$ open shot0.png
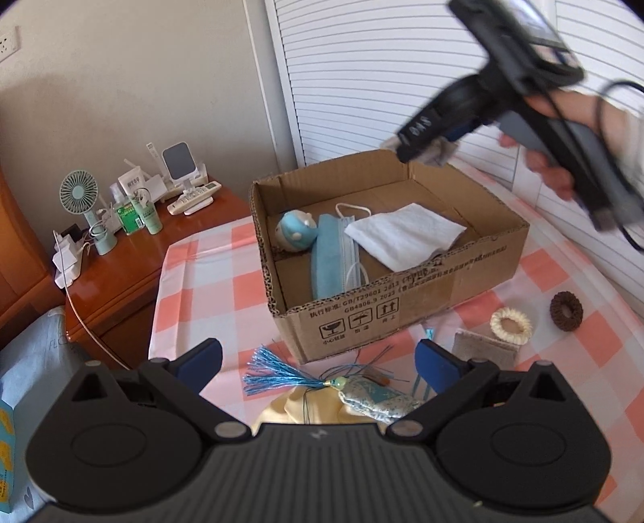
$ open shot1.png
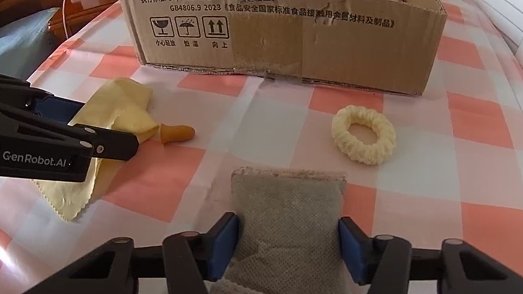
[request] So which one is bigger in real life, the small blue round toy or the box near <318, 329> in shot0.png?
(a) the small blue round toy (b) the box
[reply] b
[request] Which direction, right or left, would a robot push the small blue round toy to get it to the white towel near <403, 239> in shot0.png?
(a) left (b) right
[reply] b
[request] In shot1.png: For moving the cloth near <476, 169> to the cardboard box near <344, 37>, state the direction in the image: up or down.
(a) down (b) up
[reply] b
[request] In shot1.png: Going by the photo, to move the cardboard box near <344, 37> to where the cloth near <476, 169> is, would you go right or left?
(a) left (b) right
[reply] b
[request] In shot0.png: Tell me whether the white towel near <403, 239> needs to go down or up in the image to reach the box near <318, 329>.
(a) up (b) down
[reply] b
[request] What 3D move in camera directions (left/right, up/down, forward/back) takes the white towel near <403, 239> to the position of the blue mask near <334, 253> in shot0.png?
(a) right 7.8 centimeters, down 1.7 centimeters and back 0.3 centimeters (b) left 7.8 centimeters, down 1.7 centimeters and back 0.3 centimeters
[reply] b
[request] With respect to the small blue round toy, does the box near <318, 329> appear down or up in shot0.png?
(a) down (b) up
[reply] a
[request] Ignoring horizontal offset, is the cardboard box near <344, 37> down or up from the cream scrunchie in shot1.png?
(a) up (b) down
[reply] a
